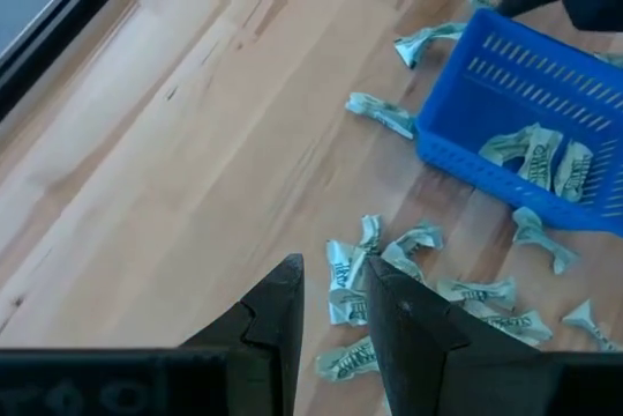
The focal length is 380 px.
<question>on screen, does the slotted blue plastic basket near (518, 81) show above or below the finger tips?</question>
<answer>above</answer>
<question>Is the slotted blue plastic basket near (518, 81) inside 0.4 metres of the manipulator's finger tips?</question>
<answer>yep</answer>
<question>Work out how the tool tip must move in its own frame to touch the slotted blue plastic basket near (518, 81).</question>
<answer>right: 0.163 metres; up: 0.052 metres; forward: 0.224 metres</answer>
